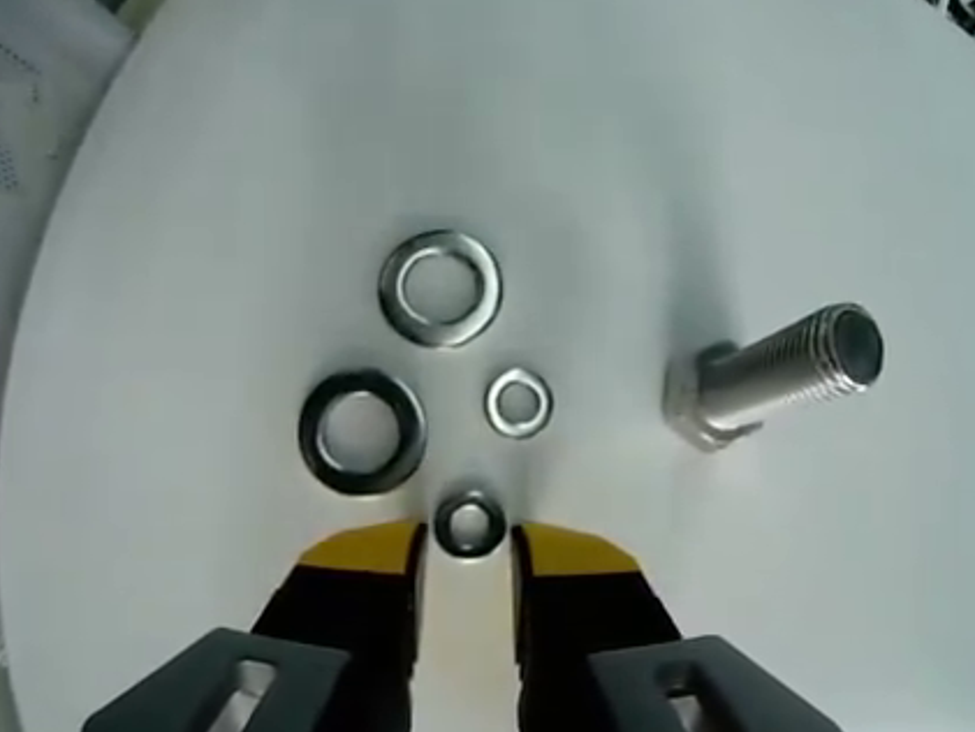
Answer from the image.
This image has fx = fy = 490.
1. If I put my fingers on the right side of the large silver bolt near [823, 357], from the camera's view, are they between the large silver bolt near [823, 357] and the small washer near [512, 381]?
no
2. The arm nudges the large silver bolt near [823, 357] directly toward the small washer near [512, 381]. In which image direction does the large silver bolt near [823, 357] move, right or left?
left
3. If the camera's view of one object were obstructed by the other after lining them up, which would be getting obstructed, the small washer near [512, 381] or the large silver bolt near [823, 357]?
the small washer
4. If a portrait-mode effect kept the foreground crisp and blurred the background, which of the large silver bolt near [823, 357] or the small washer near [512, 381] would end up sharper?
the large silver bolt
